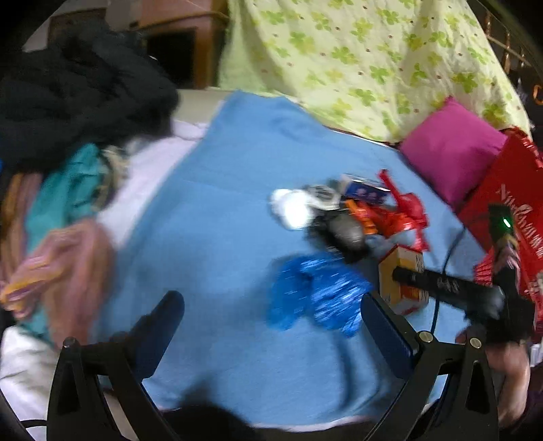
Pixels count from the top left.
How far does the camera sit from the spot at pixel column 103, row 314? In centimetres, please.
18.3 centimetres
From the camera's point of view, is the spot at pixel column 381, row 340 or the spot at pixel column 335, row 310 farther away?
the spot at pixel column 335, row 310
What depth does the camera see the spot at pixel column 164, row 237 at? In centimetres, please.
26.8 centimetres
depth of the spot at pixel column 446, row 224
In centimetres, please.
38.6 centimetres
